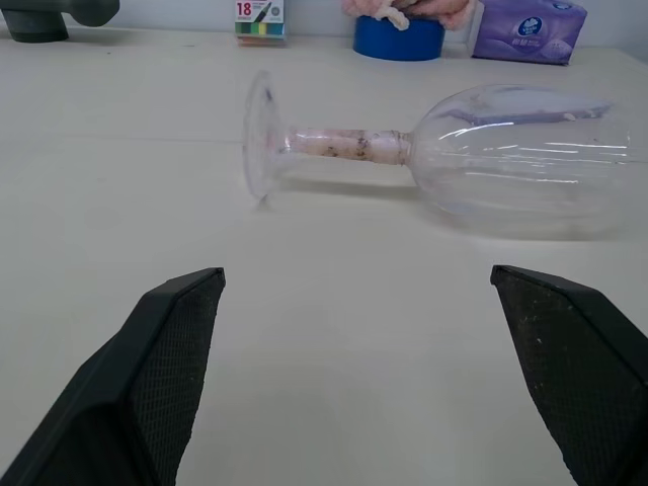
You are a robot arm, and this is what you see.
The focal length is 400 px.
Pixel (168, 316) or pixel (391, 244), which one's closer?
A: pixel (391, 244)
B: pixel (168, 316)
=> B: pixel (168, 316)
is pixel (417, 211) nearer to camera compared to pixel (187, 359)
A: Yes
B: No
=> B: No
How far off is pixel (593, 372) from whoever took this picture?
A: 2.7 cm
B: 6.6 cm
C: 4.3 cm
D: 1.8 cm
=> B: 6.6 cm
Check: pixel (531, 173) nearer than 50 cm to camera?
A: No
B: Yes
=> B: Yes
